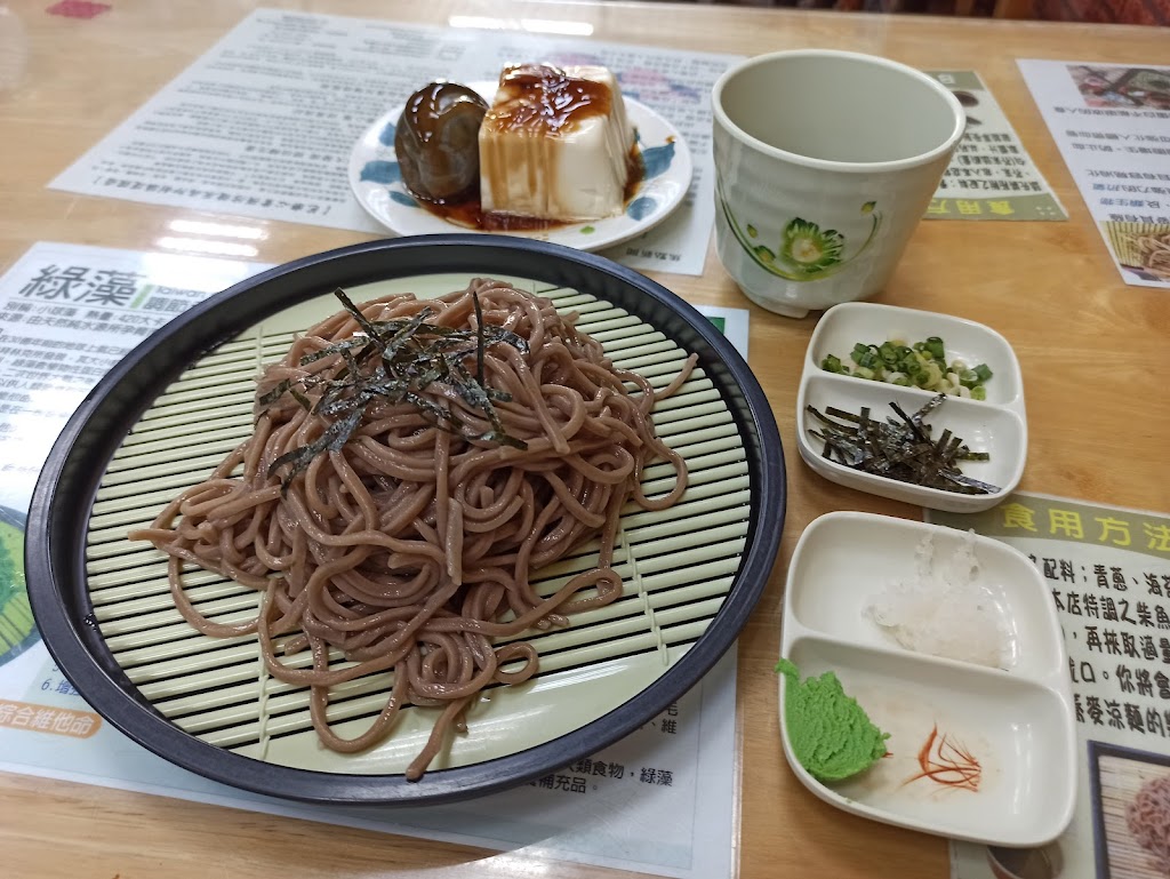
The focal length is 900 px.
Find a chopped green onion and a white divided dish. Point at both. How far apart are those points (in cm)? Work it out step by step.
Chopped green onion: at (914, 367), depth ≈ 32.8 cm
White divided dish: at (936, 686), depth ≈ 25.2 cm
Gap across the image ≈ 9.8 cm
Depth gap = 32.8 - 25.2 = 7.6 cm
Straight-line distance = √(gap across the image² + depth gap²) = √(9.8² + 7.6²) = 12.4 cm
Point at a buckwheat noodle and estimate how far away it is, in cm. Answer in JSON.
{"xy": [425, 513], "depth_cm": 27.7}
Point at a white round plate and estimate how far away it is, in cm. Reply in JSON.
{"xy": [581, 236], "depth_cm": 39.6}
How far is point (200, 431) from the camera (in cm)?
31.8
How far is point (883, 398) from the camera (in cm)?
32.4
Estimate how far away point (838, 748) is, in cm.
23.5
